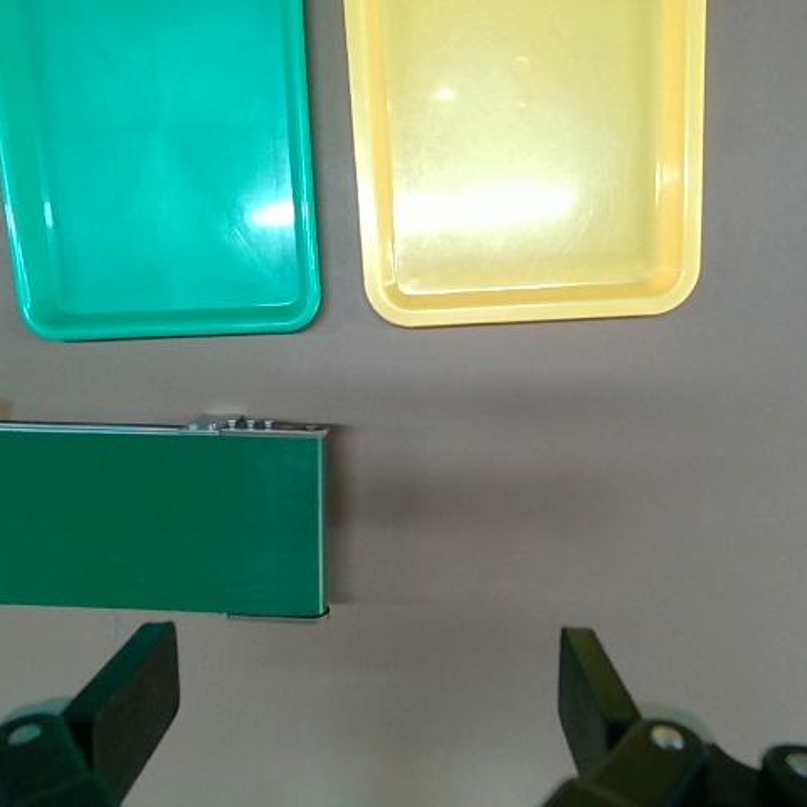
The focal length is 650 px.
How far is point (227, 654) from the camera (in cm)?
61.0
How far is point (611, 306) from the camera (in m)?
0.523
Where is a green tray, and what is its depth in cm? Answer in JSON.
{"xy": [150, 118], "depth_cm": 52.6}
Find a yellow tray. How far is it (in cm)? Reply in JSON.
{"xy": [527, 130], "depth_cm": 51.7}
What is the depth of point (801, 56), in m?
0.500
